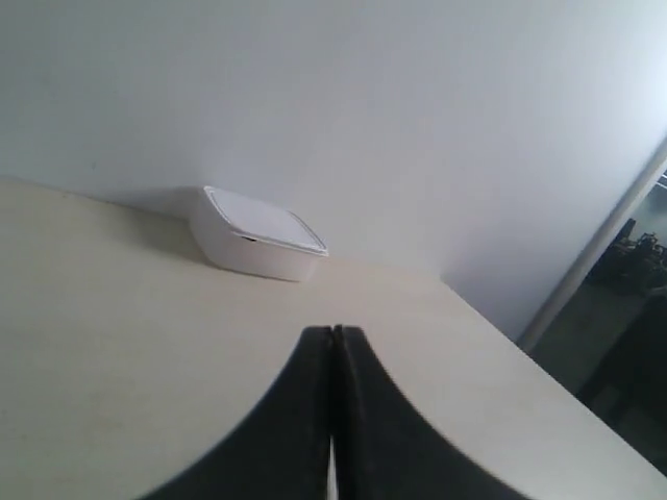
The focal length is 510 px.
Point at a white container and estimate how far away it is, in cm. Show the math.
Position in the image: (246, 234)
Opposite edges: (190, 219), (320, 257)
Size in pixels = √((320 − 190)² + (257 − 219)²) = 135 px
Physical size ≈ 19.4 cm
Distance from the camera = focal length × physical size ÷ size in pixels = 510 × 19.4 ÷ 135 = 73.3 cm
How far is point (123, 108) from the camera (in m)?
0.630
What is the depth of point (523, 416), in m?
0.740
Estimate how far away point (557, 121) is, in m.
1.043
